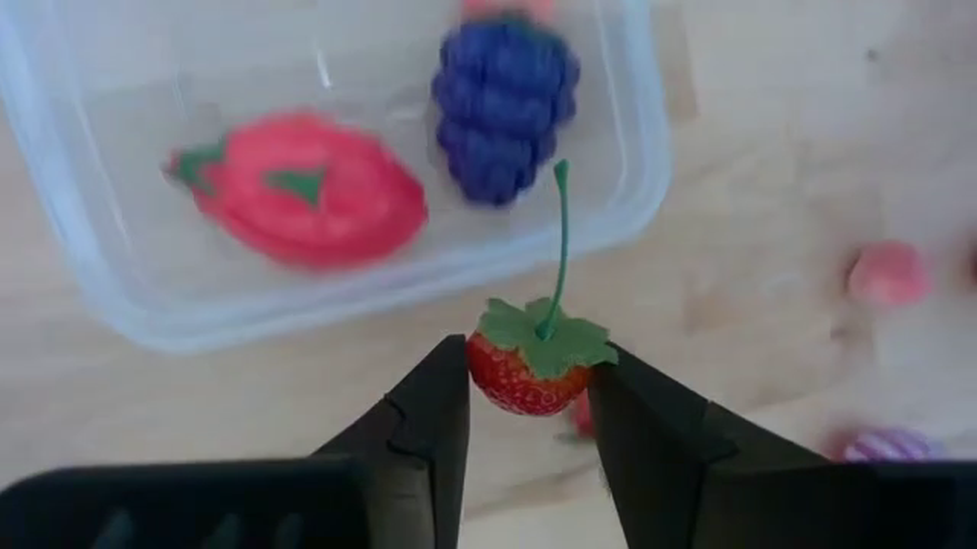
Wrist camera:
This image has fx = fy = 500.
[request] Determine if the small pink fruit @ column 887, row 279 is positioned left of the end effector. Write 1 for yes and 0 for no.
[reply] 0
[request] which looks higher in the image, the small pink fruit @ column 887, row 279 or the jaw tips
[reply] The small pink fruit @ column 887, row 279.
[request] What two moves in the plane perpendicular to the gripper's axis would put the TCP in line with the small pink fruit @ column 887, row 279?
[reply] Right: 16.9 cm, then down: 2.1 cm.
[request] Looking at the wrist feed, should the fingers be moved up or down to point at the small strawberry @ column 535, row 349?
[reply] Up.
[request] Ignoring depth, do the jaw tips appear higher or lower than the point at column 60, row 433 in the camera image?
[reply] Higher.
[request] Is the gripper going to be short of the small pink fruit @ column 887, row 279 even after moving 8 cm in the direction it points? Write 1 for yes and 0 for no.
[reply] 1
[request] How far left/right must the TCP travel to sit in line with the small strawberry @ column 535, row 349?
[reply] Left: 0.2 cm.
